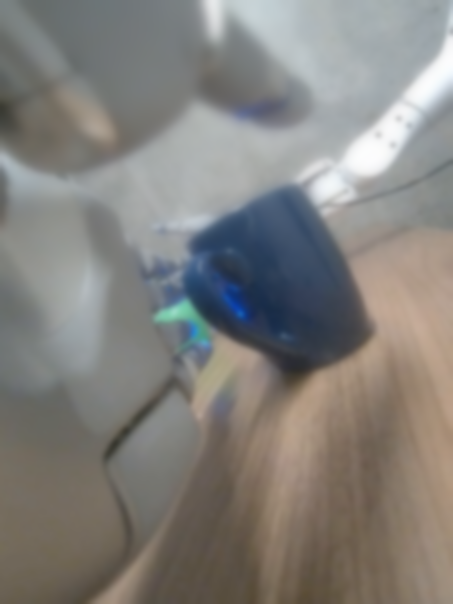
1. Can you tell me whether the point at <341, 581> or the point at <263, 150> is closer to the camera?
The point at <341, 581>.
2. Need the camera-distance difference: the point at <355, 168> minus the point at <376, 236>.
-18.1 centimeters.
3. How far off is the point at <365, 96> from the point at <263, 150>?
28.5 centimeters.
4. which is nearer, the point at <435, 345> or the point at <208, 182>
The point at <435, 345>.
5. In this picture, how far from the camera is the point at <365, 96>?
81.3 centimeters.
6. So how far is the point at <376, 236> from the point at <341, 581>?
63.8 centimeters.
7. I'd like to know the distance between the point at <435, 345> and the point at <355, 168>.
37.6 centimeters.
